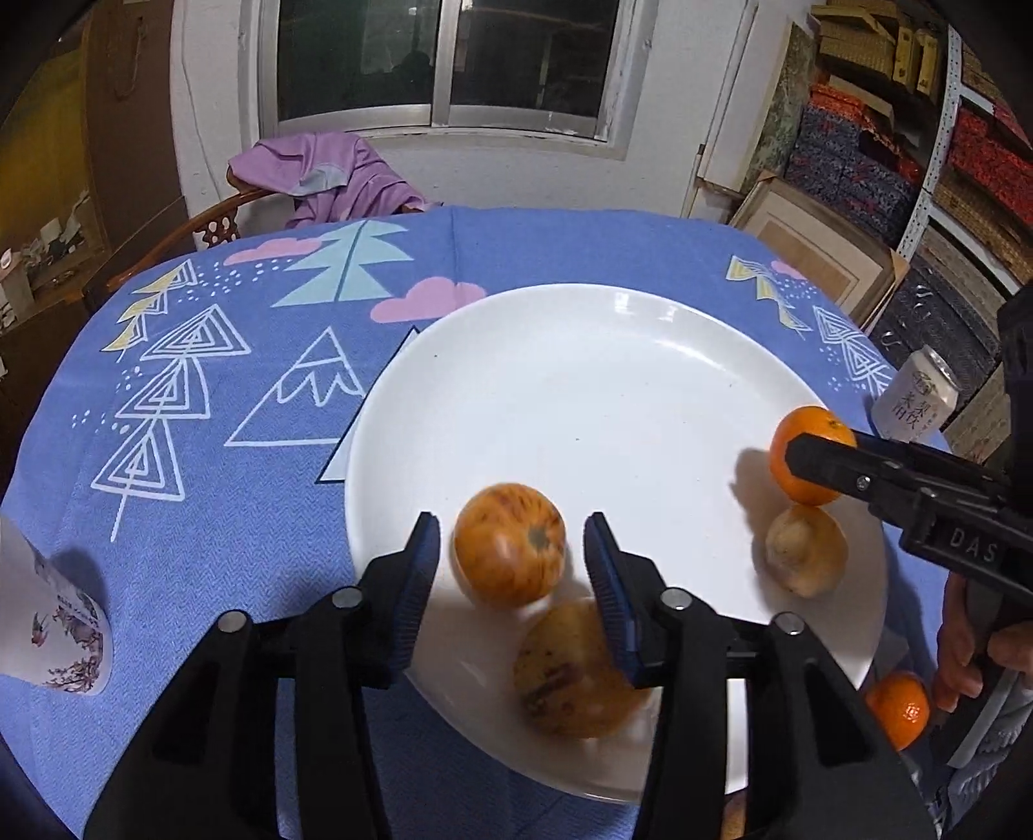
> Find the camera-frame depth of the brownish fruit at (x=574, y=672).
~8.6 centimeters
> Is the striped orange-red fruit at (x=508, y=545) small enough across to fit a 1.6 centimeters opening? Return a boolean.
False
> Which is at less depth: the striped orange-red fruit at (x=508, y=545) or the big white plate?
The striped orange-red fruit
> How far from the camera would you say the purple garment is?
~65.0 centimeters
